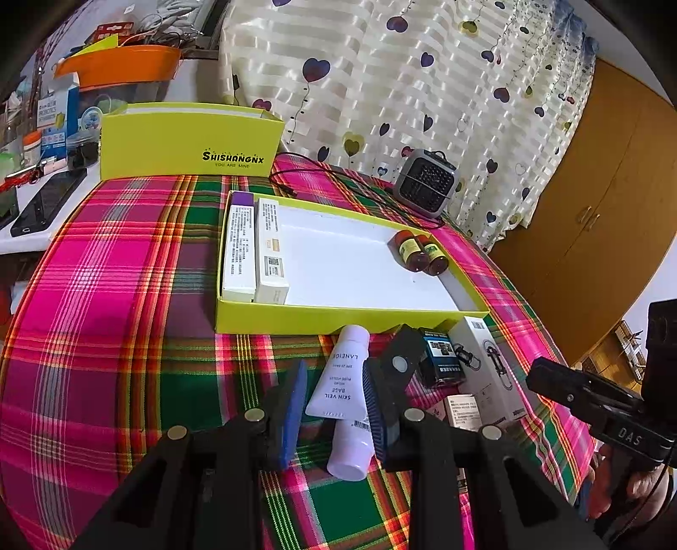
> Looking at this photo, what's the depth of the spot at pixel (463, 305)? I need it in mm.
299mm
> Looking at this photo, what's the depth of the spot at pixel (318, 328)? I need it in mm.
188mm
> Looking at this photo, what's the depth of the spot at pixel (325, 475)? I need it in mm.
126mm
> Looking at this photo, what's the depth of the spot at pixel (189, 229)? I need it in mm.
226mm
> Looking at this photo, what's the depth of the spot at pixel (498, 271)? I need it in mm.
495mm
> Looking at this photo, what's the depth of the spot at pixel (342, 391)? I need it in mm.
151mm
